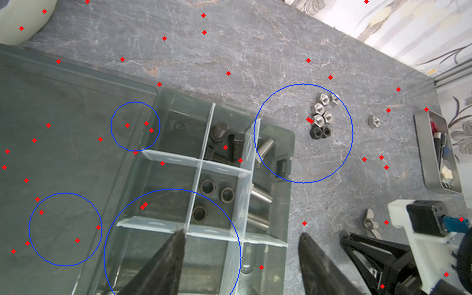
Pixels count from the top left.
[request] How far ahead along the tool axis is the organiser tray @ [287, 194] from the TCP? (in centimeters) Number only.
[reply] 11.5
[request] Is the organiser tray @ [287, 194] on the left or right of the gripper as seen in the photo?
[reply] right
